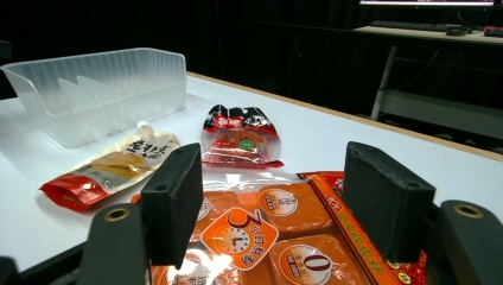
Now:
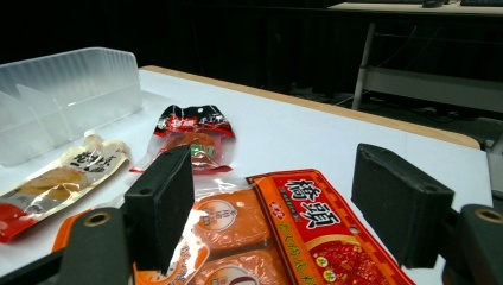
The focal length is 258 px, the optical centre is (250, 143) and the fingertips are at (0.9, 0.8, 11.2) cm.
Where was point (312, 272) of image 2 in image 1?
[376, 258]
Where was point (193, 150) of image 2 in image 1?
[246, 145]
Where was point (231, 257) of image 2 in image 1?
[300, 238]
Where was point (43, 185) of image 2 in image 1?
[111, 164]
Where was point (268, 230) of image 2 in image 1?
[330, 219]
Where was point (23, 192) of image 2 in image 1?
[94, 168]
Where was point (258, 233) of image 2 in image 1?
[320, 220]
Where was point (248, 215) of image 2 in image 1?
[309, 204]
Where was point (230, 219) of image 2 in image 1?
[292, 206]
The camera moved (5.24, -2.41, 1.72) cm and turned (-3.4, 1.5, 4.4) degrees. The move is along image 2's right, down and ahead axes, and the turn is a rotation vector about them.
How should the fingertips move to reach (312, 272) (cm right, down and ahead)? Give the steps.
Same point in image 1: (376, 258)
Lens distortion: small
Corrected for the turn = (376, 258) rotated by (3.4, -1.5, -4.4) degrees = (373, 230)
Shift in x = 373 − 312 = 61 px
Pixels from centre = 373 − 250 = 123 px
Depth = (focal length × move right − pixels from centre × move ahead) / shift = (258 × 5.24 − 123 × 1.72) / 61 = (1351.92 − 211.56) / 61 = 1140.36 / 61 = 18.7 cm
Right of the camera = (x − centre x) × depth / focal length = (312 − 250) × 18.7 / 258 = 4.5 cm
Down from the camera = (y − centre y) × depth / focal length = (272 − 143) × 18.7 / 258 = 9.3 cm
From the fingertips = (right, down, depth) − fingertips = (4.5, 9.3, 18.7) − (0.9, 0.8, 11.2) = (3.6, 8.5, 7.5) cm
Would closing now pinch that exact spot? no
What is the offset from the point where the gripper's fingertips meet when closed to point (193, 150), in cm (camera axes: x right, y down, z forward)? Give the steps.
Same point in image 1: (246, 145)
Lens distortion: small
Corrected for the turn = (246, 145) rotated by (3.4, -1.5, -4.4) degrees = (239, 130)
Shift in x = 239 − 193 = 46 px
Pixels from centre = 239 − 250 = -11 px
Depth = (focal length × move right − pixels from centre × move ahead) / shift = (258 × 5.24 − (-11) × 1.72) / 46 = (1351.92 − (-18.92)) / 46 = 1370.84 / 46 = 29.8 cm
Right of the camera = (x − centre x) × depth / focal length = (193 − 250) × 29.8 / 258 = -6.6 cm
Down from the camera = (y − centre y) × depth / focal length = (150 − 143) × 29.8 / 258 = 0.8 cm
From the fingertips = (right, down, depth) − fingertips = (-6.6, 0.8, 29.8) − (0.9, 0.8, 11.2) = (-7.5, 0.0, 18.6) cm
Would closing now pinch that exact spot? no
